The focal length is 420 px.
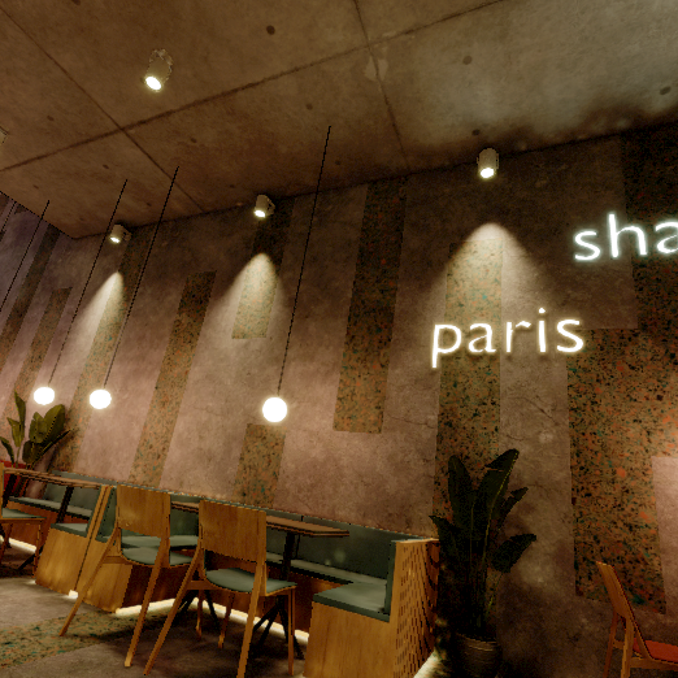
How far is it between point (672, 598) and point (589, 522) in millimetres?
581

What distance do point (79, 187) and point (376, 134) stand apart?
14.3 ft

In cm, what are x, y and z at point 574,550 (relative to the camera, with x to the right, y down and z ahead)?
(167, 151, 295)

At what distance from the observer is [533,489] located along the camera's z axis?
3194 millimetres

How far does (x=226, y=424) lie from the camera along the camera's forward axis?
177 inches

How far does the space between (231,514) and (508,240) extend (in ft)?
11.4

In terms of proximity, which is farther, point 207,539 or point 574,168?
point 574,168

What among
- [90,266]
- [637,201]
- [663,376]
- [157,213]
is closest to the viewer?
[663,376]

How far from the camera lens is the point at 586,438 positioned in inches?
126

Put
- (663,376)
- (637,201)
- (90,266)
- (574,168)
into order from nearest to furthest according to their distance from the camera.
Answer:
1. (663,376)
2. (637,201)
3. (574,168)
4. (90,266)

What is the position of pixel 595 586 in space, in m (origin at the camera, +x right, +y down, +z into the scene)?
(1.74, 1.69, 2.83)

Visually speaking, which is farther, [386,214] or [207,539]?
[386,214]

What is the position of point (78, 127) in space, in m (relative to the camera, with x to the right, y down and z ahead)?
(-3.07, -2.47, 4.89)

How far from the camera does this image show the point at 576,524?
3008 mm

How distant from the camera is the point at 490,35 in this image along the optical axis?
3.46 m

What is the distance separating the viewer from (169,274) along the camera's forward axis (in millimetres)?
5884

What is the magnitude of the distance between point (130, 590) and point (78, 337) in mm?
4505

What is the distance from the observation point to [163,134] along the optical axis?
481 centimetres

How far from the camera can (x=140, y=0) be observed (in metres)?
3.53

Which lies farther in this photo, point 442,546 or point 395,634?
point 442,546

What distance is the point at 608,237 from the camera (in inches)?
148

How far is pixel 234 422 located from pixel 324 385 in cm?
111

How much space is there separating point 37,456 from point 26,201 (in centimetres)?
398
